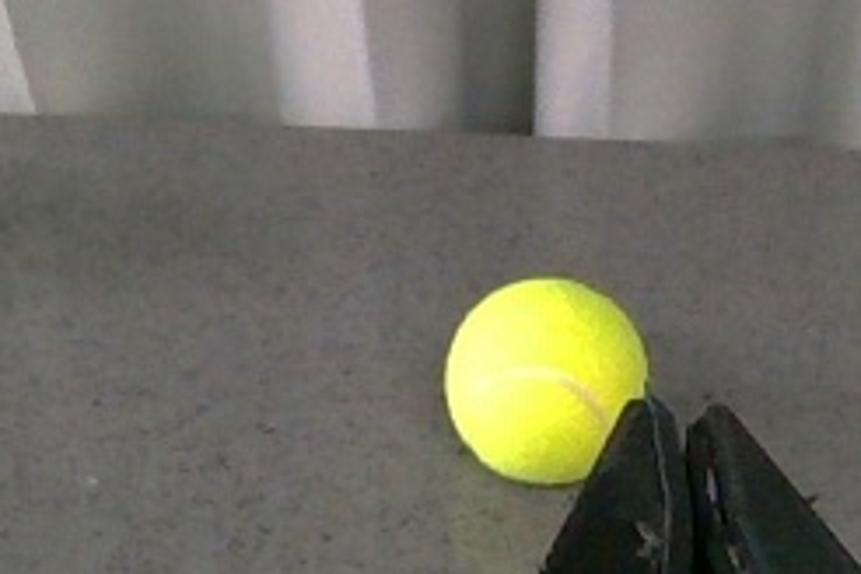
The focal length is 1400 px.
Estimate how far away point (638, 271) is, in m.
0.59
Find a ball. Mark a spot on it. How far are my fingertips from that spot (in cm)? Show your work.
Where the fingertips would meet: at (643, 442), depth ≈ 10.0 cm
Ball: at (544, 365), depth ≈ 44.6 cm
Forward = object depth − fingertip depth = 44.6 − 10.0 = 34.6 cm
Right of the fingertips ≈ -0.4 cm
Down from the fingertips ≈ 5.3 cm
Distance = √(forward² + right² + down²) = √(34.6² + (-0.4)² + 5.3²) = 35.0 cm
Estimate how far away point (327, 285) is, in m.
0.58
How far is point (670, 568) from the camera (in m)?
0.08
